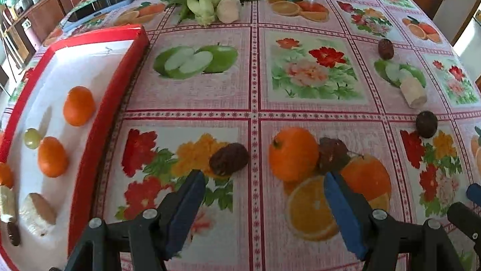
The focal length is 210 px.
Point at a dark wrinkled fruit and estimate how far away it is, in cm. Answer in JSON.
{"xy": [230, 158], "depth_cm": 12.7}
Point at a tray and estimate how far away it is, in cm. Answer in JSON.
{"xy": [100, 60], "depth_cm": 18.3}
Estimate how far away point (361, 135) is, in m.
0.159
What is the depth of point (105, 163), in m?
0.127
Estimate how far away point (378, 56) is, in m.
0.221
